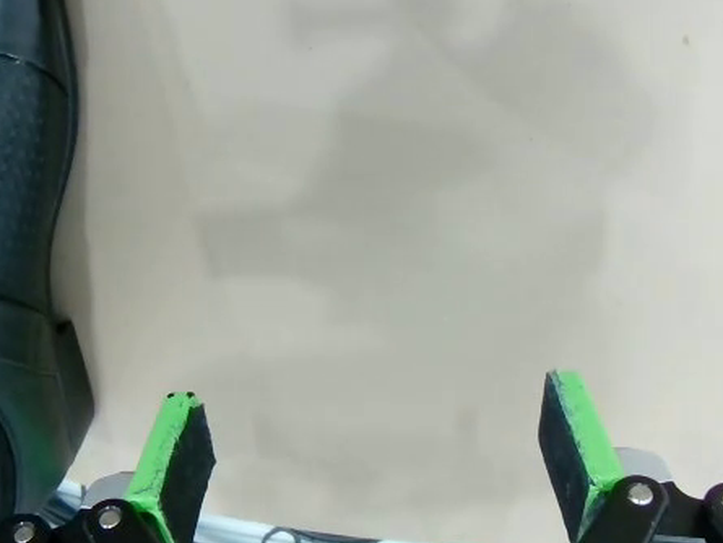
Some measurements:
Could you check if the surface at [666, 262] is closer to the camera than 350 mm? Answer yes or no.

Yes.

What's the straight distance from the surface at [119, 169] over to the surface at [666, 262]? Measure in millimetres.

226

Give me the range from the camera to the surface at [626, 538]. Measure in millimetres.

77

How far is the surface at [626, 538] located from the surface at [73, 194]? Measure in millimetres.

233

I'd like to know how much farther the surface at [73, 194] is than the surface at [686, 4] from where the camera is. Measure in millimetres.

54

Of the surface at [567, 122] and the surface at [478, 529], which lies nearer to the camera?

surface at [567, 122]

